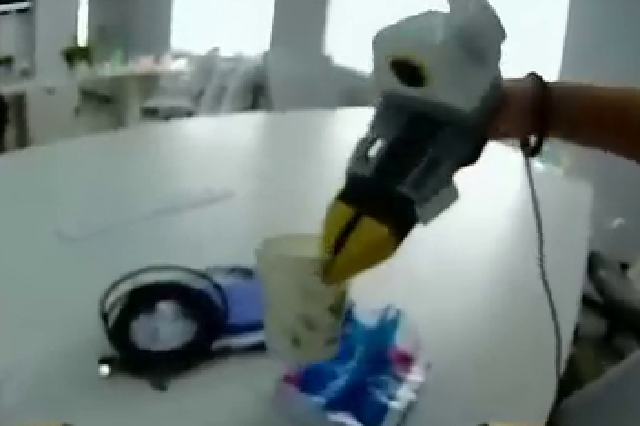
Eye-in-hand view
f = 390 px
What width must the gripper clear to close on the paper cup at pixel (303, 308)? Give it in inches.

2.1 inches

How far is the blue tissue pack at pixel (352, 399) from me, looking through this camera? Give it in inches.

11.0 inches

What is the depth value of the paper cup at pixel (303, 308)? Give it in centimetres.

24.6 centimetres

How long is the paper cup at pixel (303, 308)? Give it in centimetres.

9.4 centimetres

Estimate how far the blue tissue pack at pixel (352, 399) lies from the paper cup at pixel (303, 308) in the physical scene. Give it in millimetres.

92 millimetres

